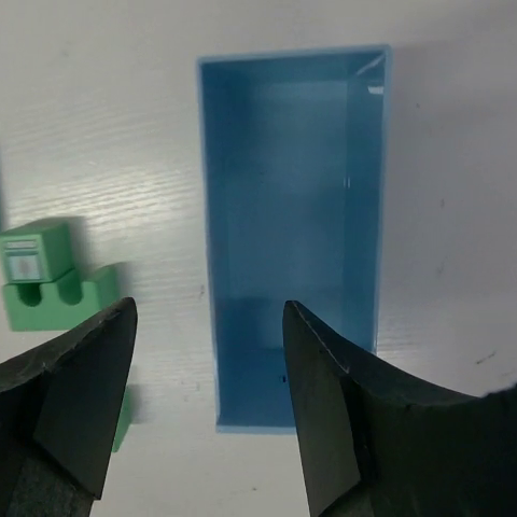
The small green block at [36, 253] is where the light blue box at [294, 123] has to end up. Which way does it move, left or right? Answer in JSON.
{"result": "left"}
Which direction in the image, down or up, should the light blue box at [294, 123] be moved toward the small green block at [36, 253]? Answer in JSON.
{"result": "down"}
